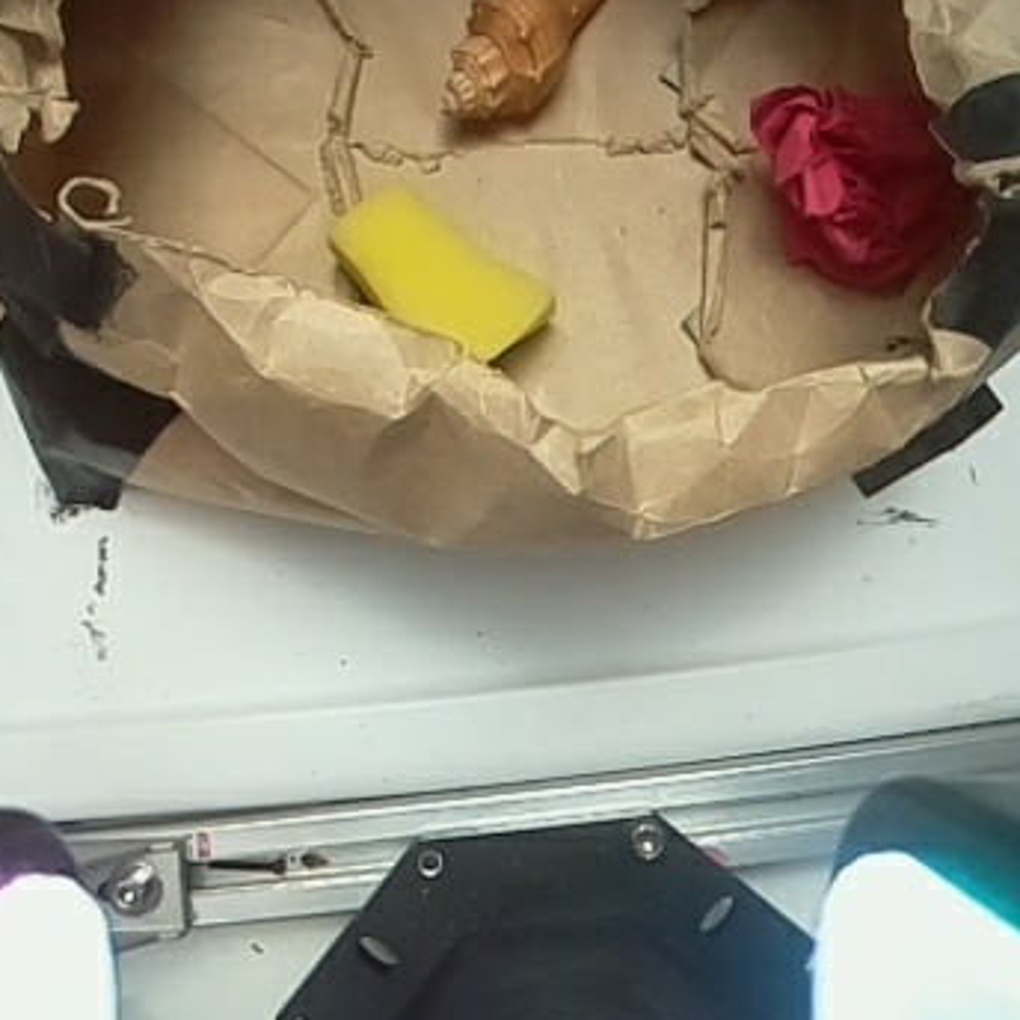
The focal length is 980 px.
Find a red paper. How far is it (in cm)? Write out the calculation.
Location: (870, 191)
Opposite edges: (840, 90), (894, 285)
Span in the image = √((894 - 840)² + (285 - 90)²) = 202 px
True span ≈ 5.7 cm
Depth = focal length · true span / span in the image = 980 · 5.7 / 202 = 27.7 cm
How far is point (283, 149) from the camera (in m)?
0.300
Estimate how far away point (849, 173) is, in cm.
26.4
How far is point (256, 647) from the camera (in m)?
0.287
